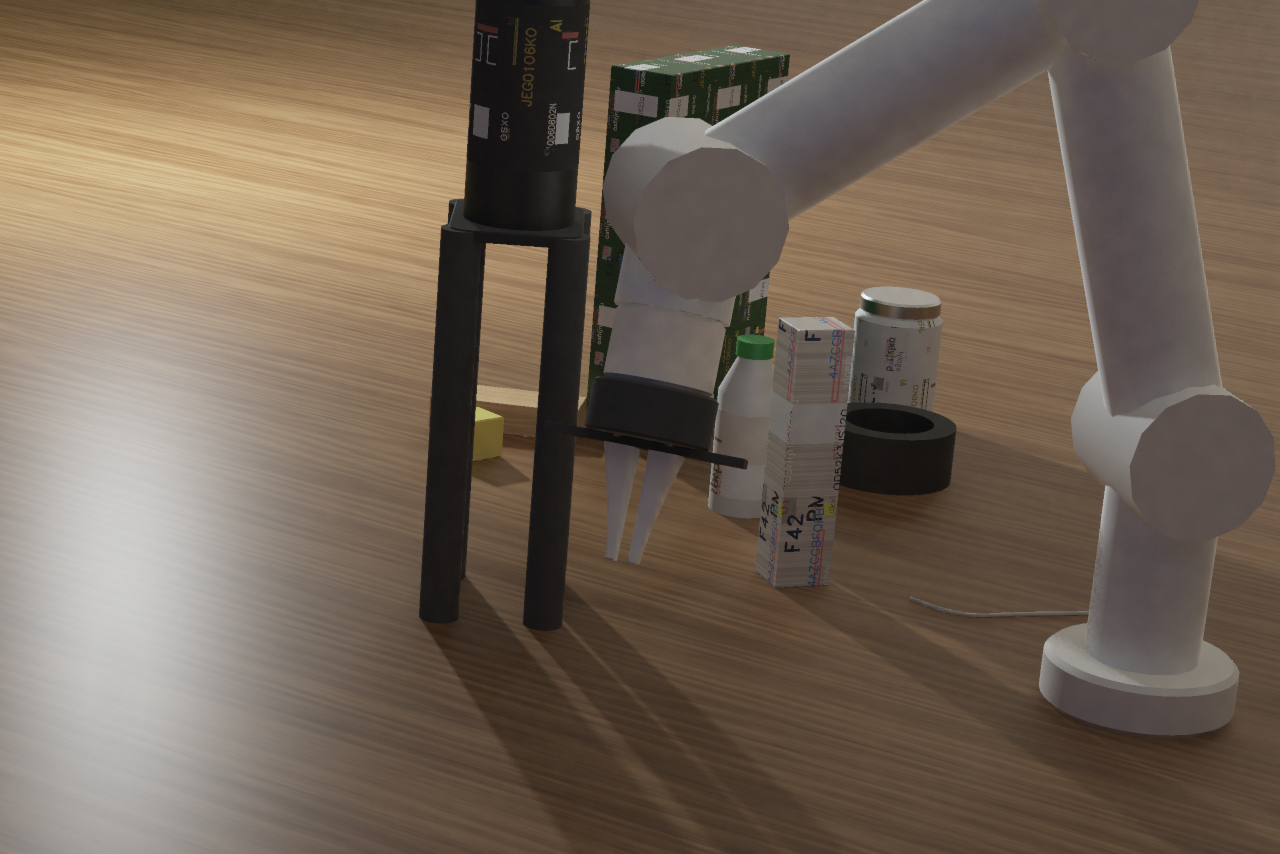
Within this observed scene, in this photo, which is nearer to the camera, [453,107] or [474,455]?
[474,455]

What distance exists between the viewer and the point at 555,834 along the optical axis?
59.36 inches

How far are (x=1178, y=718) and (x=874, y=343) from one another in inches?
27.72

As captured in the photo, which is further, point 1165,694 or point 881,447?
point 881,447

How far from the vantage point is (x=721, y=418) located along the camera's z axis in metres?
2.09

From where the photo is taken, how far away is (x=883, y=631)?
6.150 feet

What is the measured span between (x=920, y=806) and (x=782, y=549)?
1.259 ft

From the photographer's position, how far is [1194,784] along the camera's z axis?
64.96 inches

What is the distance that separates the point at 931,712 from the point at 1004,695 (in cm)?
6.7

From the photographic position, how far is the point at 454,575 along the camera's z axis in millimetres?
1816

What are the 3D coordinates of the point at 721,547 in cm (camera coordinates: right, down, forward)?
(6.3, 9.3, 202.7)

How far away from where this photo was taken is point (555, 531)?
1.80m

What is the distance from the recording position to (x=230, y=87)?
3.92m

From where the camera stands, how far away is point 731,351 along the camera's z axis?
2.41m

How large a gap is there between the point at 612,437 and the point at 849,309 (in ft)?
3.91

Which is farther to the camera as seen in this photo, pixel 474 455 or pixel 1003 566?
pixel 474 455

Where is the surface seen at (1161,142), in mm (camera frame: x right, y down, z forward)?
(322, -176, 1628)
